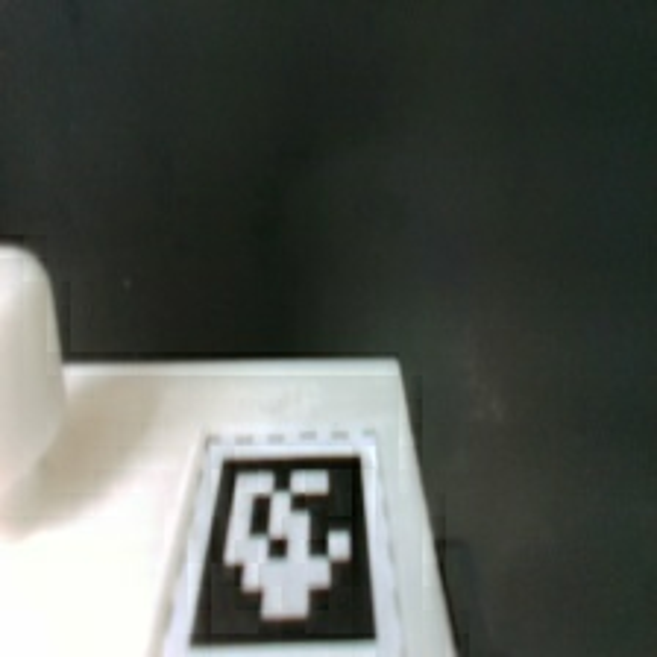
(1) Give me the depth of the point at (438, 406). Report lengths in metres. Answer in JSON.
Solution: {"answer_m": 0.141}
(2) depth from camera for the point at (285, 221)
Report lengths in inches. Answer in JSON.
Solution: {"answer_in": 5.0}
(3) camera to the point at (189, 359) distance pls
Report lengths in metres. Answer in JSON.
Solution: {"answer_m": 0.135}
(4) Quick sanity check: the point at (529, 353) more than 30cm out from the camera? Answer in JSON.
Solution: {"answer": false}
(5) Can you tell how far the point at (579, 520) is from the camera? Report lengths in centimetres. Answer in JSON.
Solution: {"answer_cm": 15.2}
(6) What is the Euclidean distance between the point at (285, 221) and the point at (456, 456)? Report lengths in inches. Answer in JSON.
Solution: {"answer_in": 2.6}
